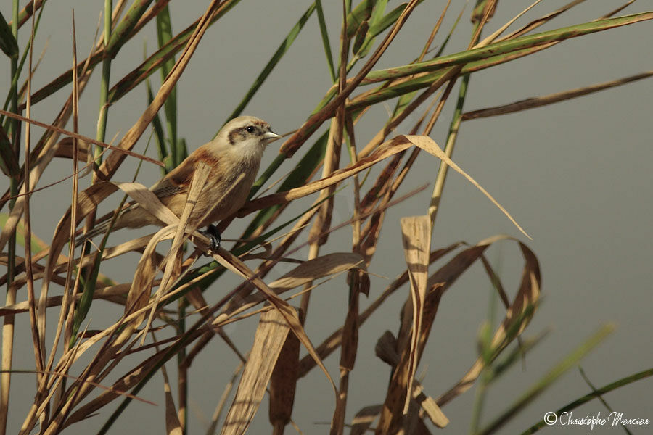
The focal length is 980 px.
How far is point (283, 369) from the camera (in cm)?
44.0
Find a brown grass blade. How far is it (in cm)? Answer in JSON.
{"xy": [418, 283], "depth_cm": 40.2}
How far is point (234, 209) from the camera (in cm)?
45.0
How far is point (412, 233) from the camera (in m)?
0.42
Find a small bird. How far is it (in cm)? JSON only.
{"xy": [219, 181], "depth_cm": 48.0}
